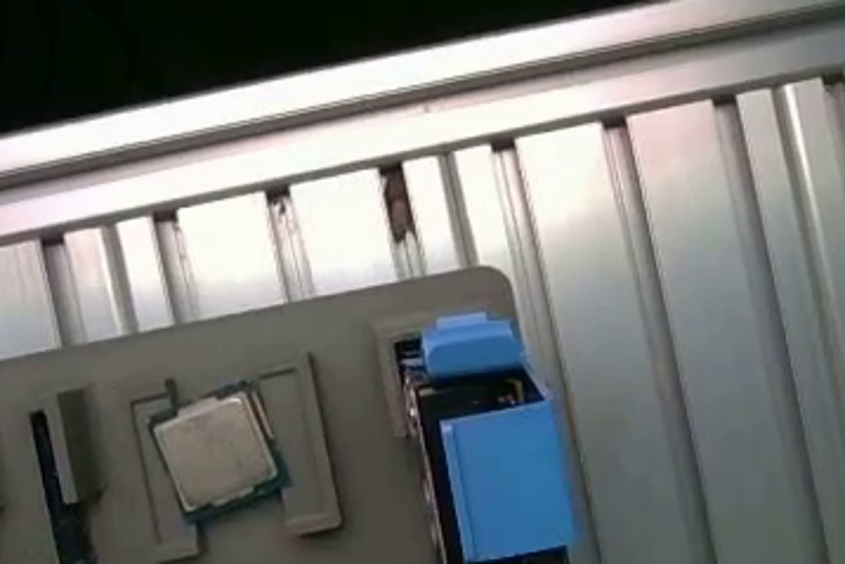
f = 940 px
To fit around the processor chip, the fingers should spread 3.5 cm.
